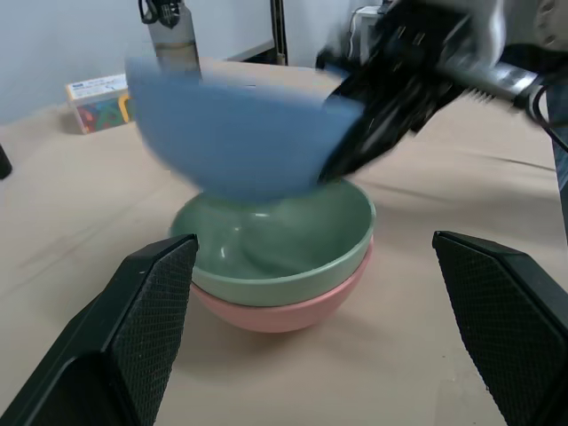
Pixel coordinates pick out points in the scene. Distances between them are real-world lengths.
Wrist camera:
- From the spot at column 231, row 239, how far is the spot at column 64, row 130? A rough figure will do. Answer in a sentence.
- The direct distance between the spot at column 231, row 239 and the spot at column 64, row 130 works out to 48 cm.
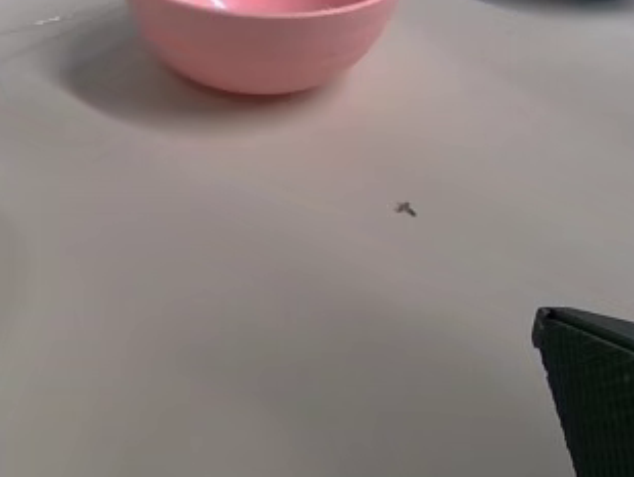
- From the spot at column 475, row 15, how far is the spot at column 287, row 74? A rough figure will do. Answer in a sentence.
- The direct distance between the spot at column 475, row 15 and the spot at column 287, row 74 works out to 16 cm.
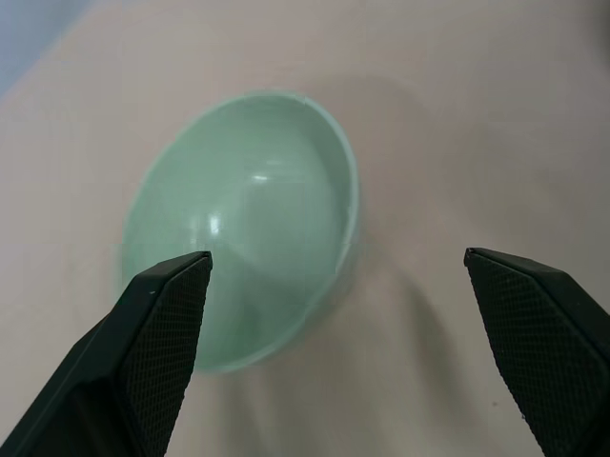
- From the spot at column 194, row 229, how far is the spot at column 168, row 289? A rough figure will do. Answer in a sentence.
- The direct distance between the spot at column 194, row 229 and the spot at column 168, row 289 works out to 17 cm.
